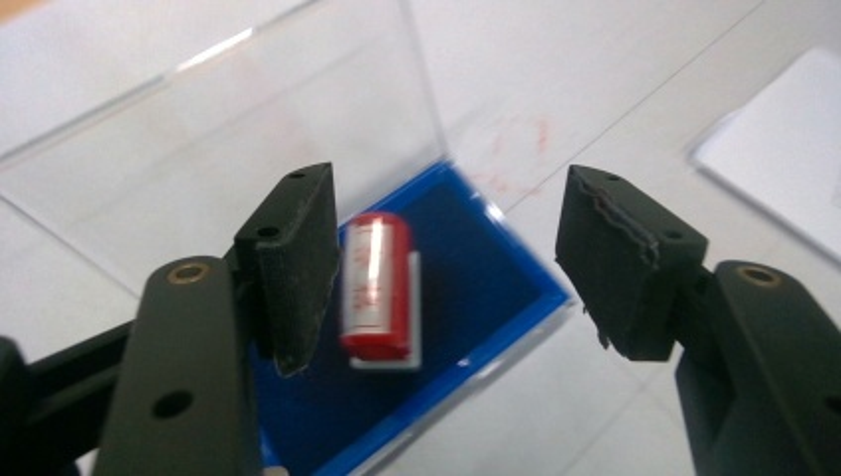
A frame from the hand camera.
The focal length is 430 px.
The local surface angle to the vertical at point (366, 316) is 83 deg.
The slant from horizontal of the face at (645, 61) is 0 deg.
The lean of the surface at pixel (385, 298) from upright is 68 deg.
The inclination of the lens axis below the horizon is 67 deg.
